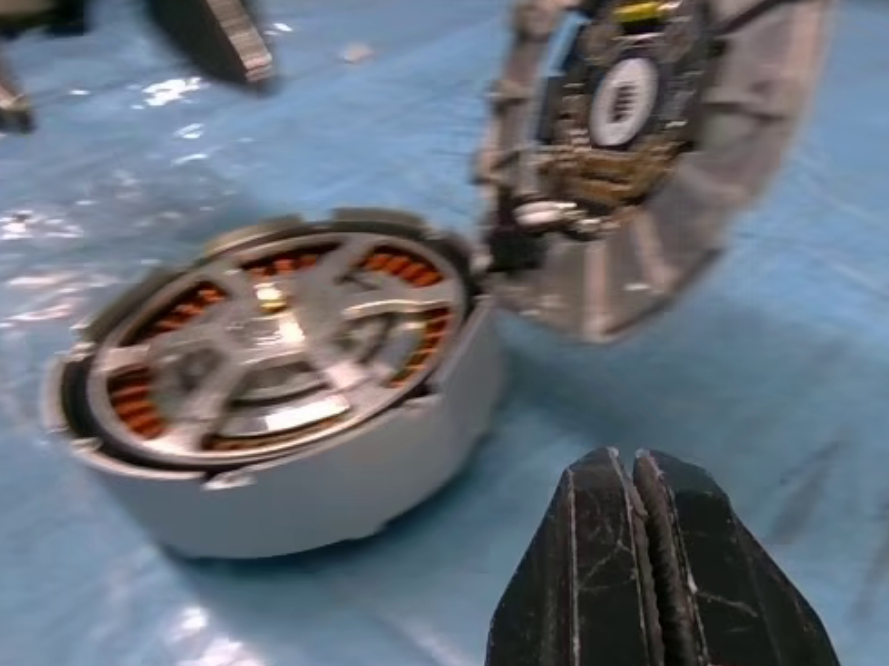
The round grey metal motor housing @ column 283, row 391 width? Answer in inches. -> The span of the round grey metal motor housing @ column 283, row 391 from edge to edge is 3 inches.
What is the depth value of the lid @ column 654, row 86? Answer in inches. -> In this image, the depth of the lid @ column 654, row 86 is roughly 5 inches.
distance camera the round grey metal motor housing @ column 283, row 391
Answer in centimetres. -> The z-distance from the camera to the round grey metal motor housing @ column 283, row 391 is 14 centimetres.
